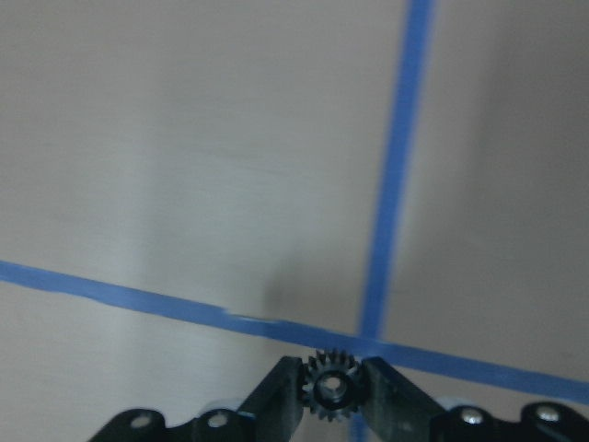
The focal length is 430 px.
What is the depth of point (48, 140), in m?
0.191
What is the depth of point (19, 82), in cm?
18.8
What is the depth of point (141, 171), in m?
0.188
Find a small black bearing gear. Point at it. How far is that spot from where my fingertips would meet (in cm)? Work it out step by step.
Where the fingertips would meet: pixel (330, 375), depth: about 16.0 cm
Small black bearing gear: pixel (332, 389), depth: about 13.7 cm
Forward = object depth - fingertip depth = 13.7 - 16.0 = -2.3 cm
Right of the fingertips: about -0.1 cm
Down from the fingertips: about -0.4 cm
Distance = sqrt(forward^2 + right^2 + down^2) = sqrt((-2.3)^2 + (-0.1)^2 + (-0.4)^2) = 2.3 cm
